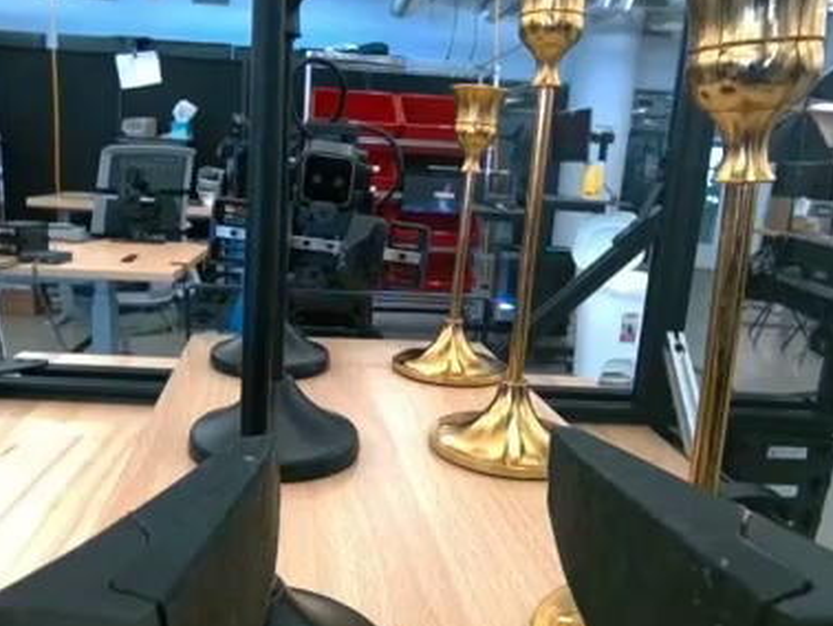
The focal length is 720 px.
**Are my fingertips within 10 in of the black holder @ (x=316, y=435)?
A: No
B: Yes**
B

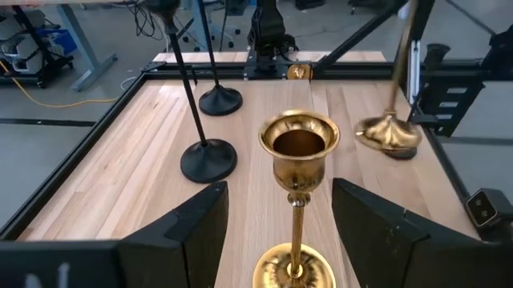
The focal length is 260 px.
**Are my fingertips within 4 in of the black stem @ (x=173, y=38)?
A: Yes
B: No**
B

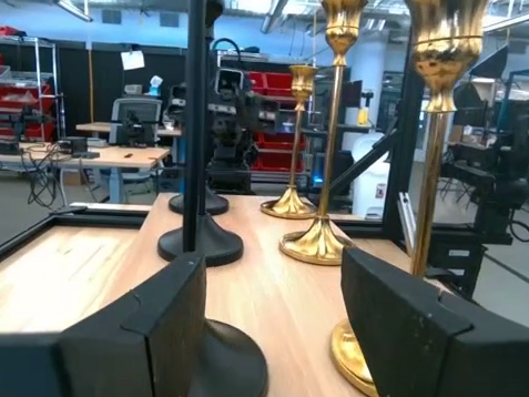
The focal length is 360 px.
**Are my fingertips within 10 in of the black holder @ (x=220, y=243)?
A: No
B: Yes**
B

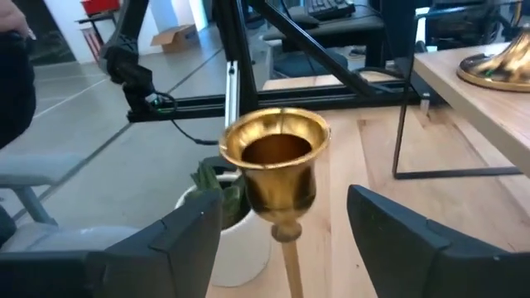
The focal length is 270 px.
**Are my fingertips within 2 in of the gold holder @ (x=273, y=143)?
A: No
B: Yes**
B

